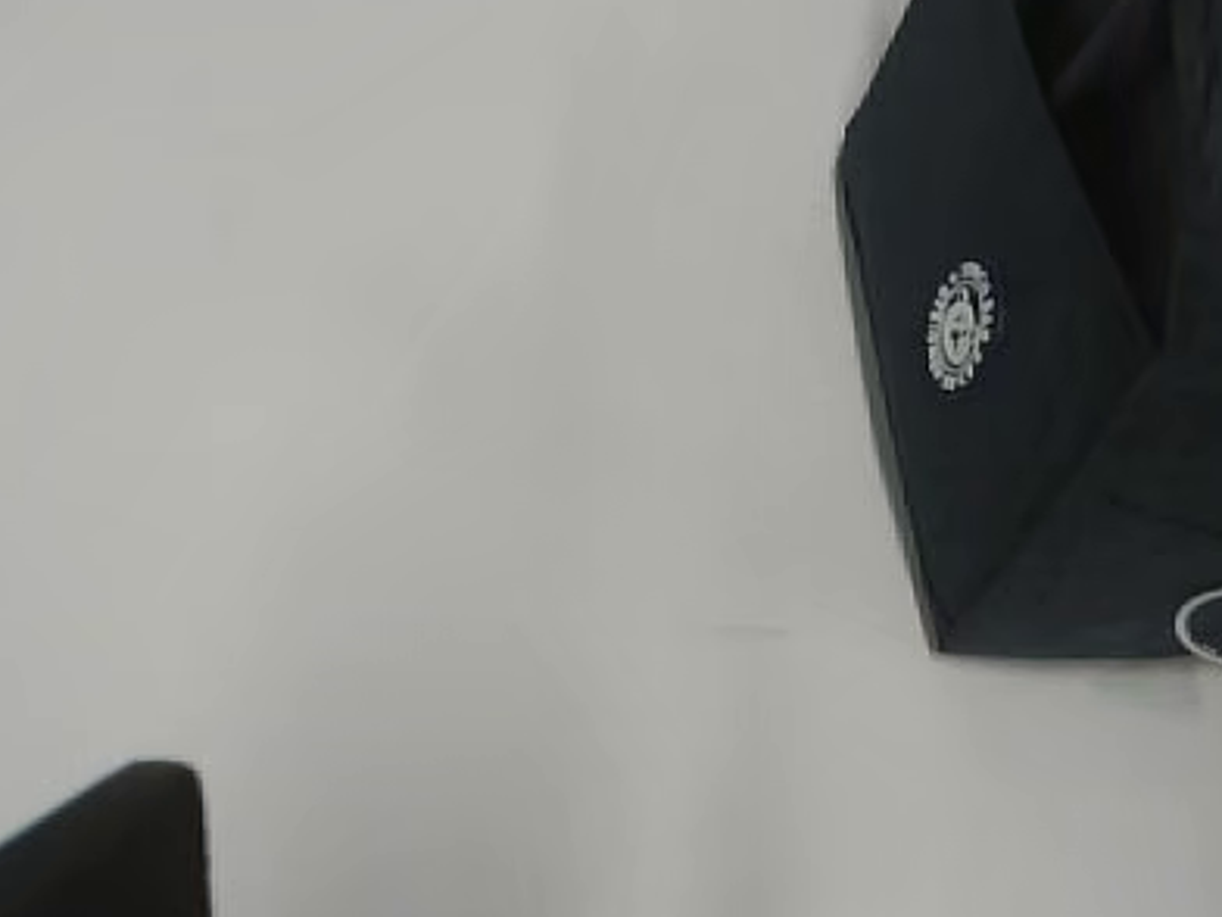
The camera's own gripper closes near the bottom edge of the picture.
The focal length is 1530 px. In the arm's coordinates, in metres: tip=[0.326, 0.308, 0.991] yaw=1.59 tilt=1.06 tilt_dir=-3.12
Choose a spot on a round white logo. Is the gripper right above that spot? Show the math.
Round white logo: pixel (964, 307)
Spot straight below the gripper: below the picture
Offset right in the picture: about 0.064 m
Offset up in the picture: about 0.248 m
Picture right, in the arm's axes = (cos(yaw), sin(yaw)) = (cos(1.59), sin(1.59)) = (-0.019, 1.000)
Picture up, in the arm's axes = (-sin(yaw), cos(yaw)) = (-1.000, -0.019)
Move = offset right * picture right + offset up * picture up = 0.064 * (-0.019, 1.000) + 0.248 * (-1.000, -0.019) = (-0.249, 0.059) m
Target = tip + move = (0.326, 0.308) + (-0.249, 0.059) = (0.077, 0.367) m
Distance to move = sqrt((-0.249)^2 + 0.059^2) = 0.256 m
Lined up (within 0.02 m)? 0.256 >= 0.02, so no
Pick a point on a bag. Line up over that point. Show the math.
Bag: pixel (1198, 173)
Spot straight below the gripper: below the picture
Offset right in the picture: about 0.093 m
Offset up in the picture: about 0.194 m
Picture right, in the arm's axes = (cos(yaw), sin(yaw)) = (cos(1.59), sin(1.59)) = (-0.019, 1.000)
Picture up, in the arm's axes = (-sin(yaw), cos(yaw)) = (-1.000, -0.019)
Move = offset right * picture right + offset up * picture up = 0.093 * (-0.019, 1.000) + 0.194 * (-1.000, -0.019) = (-0.196, 0.089) m
Target = tip + move = (0.326, 0.308) + (-0.196, 0.089) = (0.130, 0.397) m
Distance to move = sqrt((-0.196)^2 + 0.089^2) = 0.215 m
Lined up already (within 0.02 m)? 0.215 >= 0.02, so no
